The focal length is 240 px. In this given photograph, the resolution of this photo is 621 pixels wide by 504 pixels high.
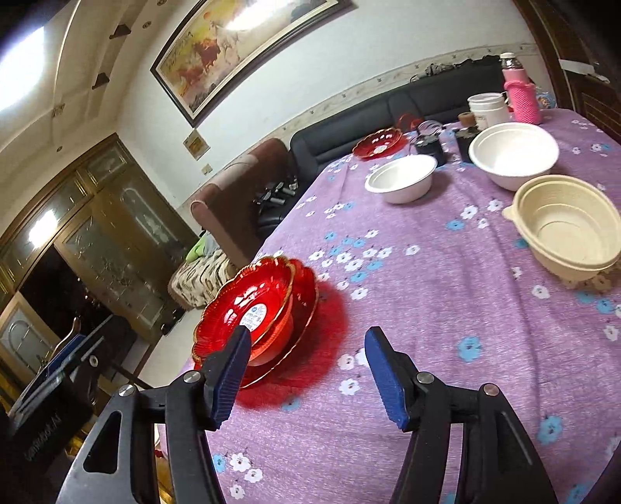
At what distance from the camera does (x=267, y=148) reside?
169.6 centimetres

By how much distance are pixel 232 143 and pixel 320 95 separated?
101.7 centimetres

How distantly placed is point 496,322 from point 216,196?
1.430 meters

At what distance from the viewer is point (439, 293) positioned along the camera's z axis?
21.6cm

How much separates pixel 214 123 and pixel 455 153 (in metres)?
2.269

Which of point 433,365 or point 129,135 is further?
point 129,135

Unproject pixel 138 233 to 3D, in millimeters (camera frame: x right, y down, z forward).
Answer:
(-2239, -460, 2575)

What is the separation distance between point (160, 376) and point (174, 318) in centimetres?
85.2

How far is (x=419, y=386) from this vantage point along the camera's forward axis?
0.233ft

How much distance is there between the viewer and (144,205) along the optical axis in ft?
8.725

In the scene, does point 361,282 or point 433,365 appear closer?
point 433,365

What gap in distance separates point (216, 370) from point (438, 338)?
0.185m

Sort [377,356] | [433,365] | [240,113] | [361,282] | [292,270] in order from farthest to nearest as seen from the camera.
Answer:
[240,113] > [361,282] > [292,270] > [433,365] > [377,356]

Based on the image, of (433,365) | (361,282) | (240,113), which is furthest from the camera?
(240,113)

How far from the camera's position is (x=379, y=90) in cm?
126.3

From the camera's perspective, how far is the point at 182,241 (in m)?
3.103

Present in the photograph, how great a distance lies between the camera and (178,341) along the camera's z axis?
86.73 inches

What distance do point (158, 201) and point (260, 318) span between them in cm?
342.8

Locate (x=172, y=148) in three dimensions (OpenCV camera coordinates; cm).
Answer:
(-162.0, -144.4, 228.3)

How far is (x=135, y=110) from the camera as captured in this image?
1938mm

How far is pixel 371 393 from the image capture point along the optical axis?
7.14 inches

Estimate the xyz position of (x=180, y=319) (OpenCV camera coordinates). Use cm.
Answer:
(-153.6, 62.8, 257.2)

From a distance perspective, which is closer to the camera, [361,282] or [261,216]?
[361,282]
